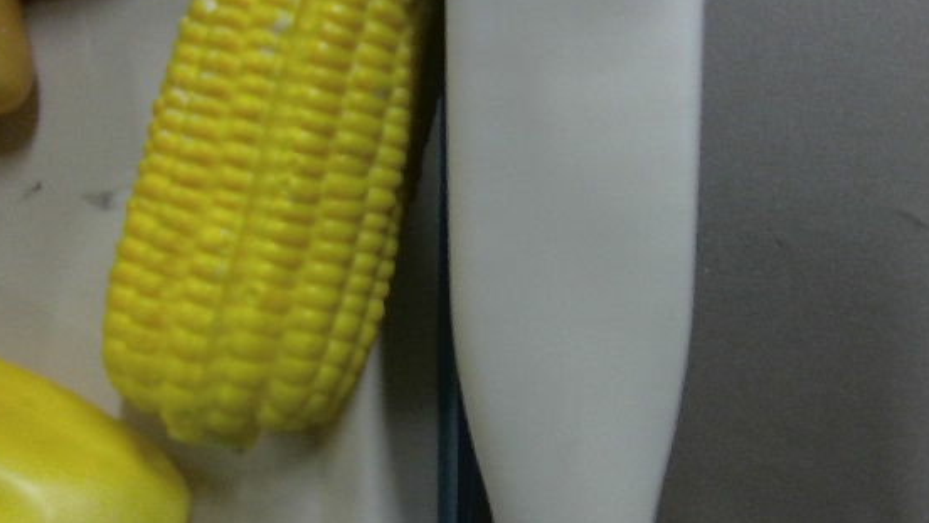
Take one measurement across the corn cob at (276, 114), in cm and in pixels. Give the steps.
Actual span ≈ 4.9 cm
Endpoints: (163, 88), (415, 148)
Span in pixels = √((415 - 163)² + (148 - 88)²) = 259 px
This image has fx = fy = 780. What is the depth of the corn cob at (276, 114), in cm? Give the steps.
Depth = focal length × actual span / span in pixels = 780 × 4.9 / 259 = 14.8 cm
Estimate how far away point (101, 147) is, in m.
0.200
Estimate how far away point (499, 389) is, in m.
0.121
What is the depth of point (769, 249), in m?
0.200
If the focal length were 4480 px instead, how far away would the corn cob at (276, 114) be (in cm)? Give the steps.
Depth = focal length × actual span / span in pixels = 4480 × 4.9 / 259 = 84.8 cm
